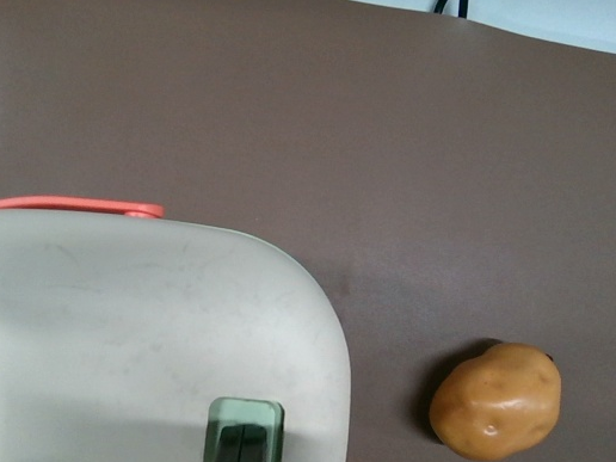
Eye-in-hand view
Query: If the pale mint-green button at (246, 417) should be pushed toward the tan potato, do the fingers go on its right or left side in the camera image?
1: right
2: left
Result: 2: left
Query: From the camera's view, which side of the tan potato faces away from the pale mint-green button at (246, 417), left or right, so a sideways reach there won't hit the pale mint-green button at (246, 417)?
1: left
2: right
Result: 2: right
Query: To make the pale mint-green button at (246, 417) as far from the camera as the tan potato, which way would the pale mint-green button at (246, 417) need to move, away from the camera or toward the camera?
1: toward the camera
2: away from the camera
Result: 2: away from the camera
Query: A robot ignoring depth compares the image sizes of the pale mint-green button at (246, 417) and the tan potato. Would it underestimate or overestimate the true size of the tan potato relative to the pale mint-green button at (246, 417)?
1: overestimate
2: underestimate
Result: 2: underestimate
